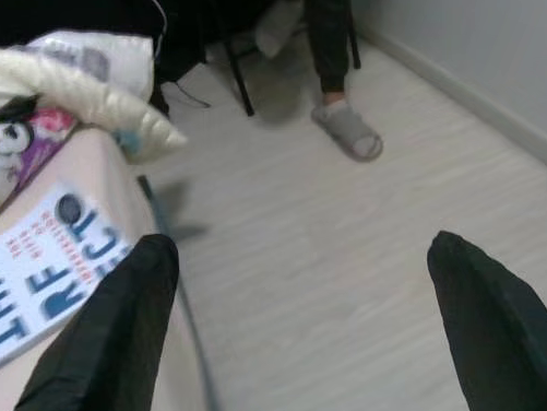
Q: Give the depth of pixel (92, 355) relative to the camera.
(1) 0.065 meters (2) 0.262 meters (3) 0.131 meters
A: (1)
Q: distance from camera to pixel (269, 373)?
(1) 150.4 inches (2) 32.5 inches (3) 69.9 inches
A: (2)
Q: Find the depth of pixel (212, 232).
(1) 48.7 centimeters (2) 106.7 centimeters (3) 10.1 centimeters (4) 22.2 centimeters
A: (2)
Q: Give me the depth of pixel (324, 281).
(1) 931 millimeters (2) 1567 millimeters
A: (1)
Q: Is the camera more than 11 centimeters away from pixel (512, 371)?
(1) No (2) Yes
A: (1)
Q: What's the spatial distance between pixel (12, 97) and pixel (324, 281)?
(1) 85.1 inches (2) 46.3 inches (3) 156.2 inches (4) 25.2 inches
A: (4)
